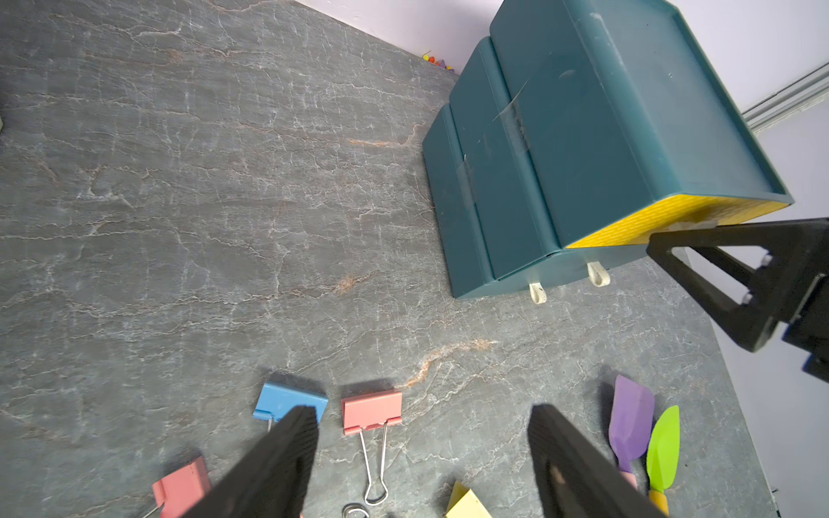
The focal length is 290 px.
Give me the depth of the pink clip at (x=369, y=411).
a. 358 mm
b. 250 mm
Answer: b.
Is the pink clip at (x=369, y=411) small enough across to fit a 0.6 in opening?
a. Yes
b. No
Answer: b.
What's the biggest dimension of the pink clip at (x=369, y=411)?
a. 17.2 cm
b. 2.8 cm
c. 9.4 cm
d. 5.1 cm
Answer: d.
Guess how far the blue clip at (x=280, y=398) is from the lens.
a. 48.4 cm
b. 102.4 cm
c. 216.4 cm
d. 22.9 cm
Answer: d.
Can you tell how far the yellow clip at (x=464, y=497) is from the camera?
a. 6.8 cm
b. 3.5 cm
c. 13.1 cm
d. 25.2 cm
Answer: d.
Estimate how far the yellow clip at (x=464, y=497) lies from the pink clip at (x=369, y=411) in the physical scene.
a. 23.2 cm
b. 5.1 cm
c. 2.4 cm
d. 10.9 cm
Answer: d.
